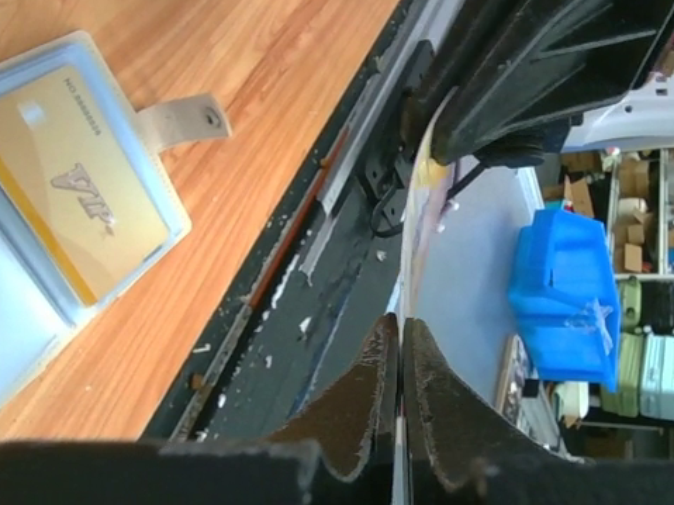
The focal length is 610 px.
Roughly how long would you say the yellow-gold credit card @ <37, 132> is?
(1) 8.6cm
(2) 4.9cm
(1) 8.6cm
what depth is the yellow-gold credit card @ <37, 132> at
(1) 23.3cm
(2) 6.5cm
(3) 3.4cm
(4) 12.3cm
(1) 23.3cm
